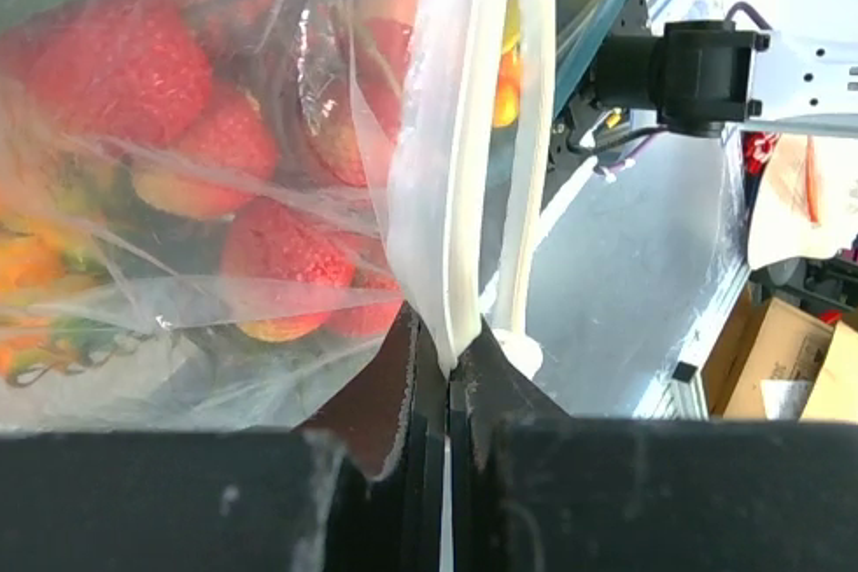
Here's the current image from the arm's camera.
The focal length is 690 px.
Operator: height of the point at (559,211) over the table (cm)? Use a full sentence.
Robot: Relative to the table, the height of the point at (559,211) is 0.0 cm.
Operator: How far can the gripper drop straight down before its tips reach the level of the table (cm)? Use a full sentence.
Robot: The tool tip's height over the table is 23.0 cm.
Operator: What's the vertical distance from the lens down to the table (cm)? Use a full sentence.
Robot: The camera is 32.3 cm above the table.
